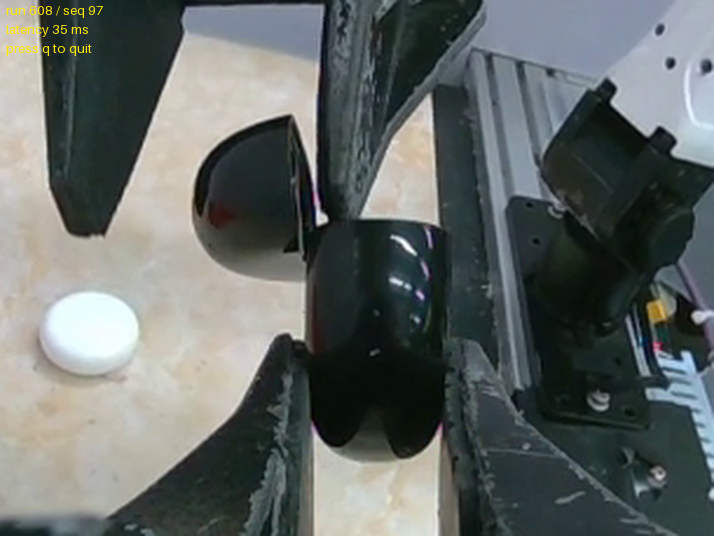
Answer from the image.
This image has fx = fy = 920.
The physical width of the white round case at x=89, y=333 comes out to 4.9 cm.
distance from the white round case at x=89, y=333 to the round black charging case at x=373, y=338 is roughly 37.7 cm
